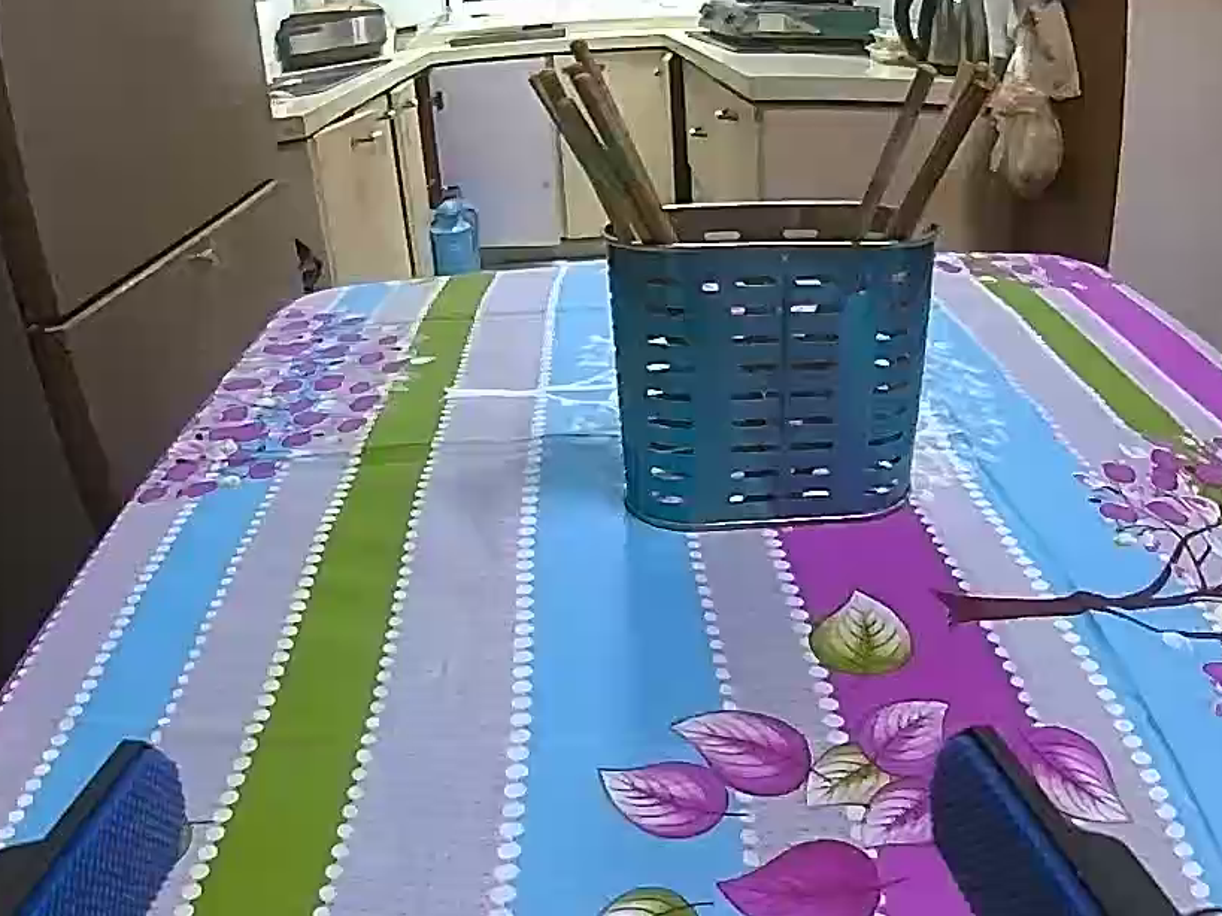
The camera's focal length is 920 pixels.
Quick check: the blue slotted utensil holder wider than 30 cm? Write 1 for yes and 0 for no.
0

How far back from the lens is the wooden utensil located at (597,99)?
34.2 cm

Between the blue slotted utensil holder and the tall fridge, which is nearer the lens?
the blue slotted utensil holder

